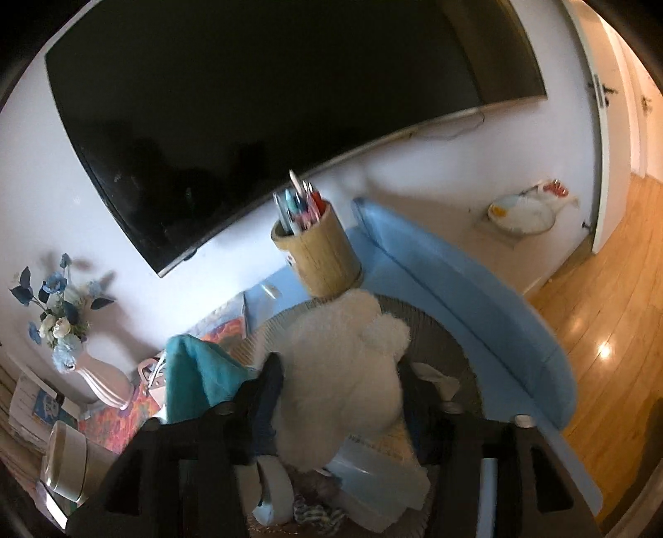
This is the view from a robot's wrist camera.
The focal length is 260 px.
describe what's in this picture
A gripper holds a fluffy white item over a cluttered round tray on a blue surface, with a container of pens, a vase of flowers and a wall-mounted screen behind, and an open door on the right.

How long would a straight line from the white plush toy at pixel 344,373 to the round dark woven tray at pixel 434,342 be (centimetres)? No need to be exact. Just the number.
12

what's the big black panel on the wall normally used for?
It's used for watching shows and videos.

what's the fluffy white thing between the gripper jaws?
a plush toy

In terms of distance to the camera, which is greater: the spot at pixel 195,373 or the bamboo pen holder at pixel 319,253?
bamboo pen holder

